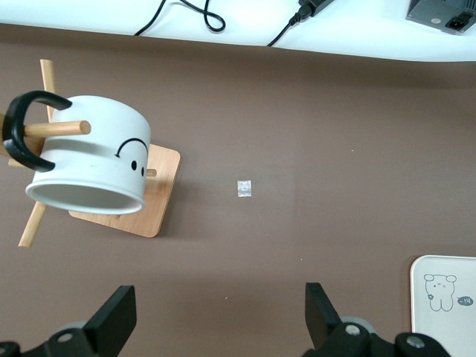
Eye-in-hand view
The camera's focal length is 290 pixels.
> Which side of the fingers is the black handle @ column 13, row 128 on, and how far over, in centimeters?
14.9 to the left
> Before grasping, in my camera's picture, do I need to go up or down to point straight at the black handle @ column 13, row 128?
up
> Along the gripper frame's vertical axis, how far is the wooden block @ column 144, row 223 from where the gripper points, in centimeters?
4.0 down
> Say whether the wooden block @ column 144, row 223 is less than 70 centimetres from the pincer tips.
Yes.
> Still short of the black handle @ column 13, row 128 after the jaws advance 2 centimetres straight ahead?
Yes.
